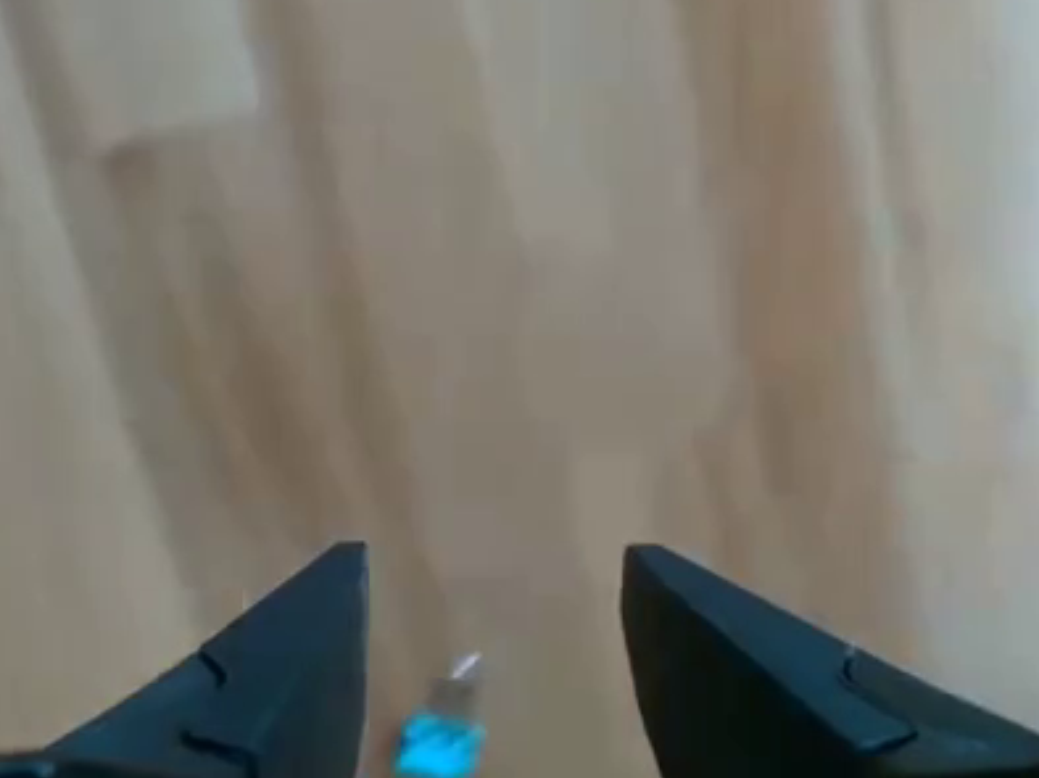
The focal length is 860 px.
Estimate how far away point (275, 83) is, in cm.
16.9
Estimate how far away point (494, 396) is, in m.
0.19
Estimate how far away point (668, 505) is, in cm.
19.7
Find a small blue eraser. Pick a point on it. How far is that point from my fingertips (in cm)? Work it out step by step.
Where the fingertips would meet: at (509, 576), depth ≈ 10.9 cm
Small blue eraser: at (439, 742), depth ≈ 19.5 cm
Ahead = object depth - fingertip depth = 19.5 - 10.9 = 8.6 cm
Right of the fingertips ≈ -0.8 cm
Down from the fingertips ≈ 5.3 cm
Total distance = sqrt(ahead^2 + right^2 + down^2) = sqrt(8.6^2 + (-0.8)^2 + 5.3^2) = 10.1 cm
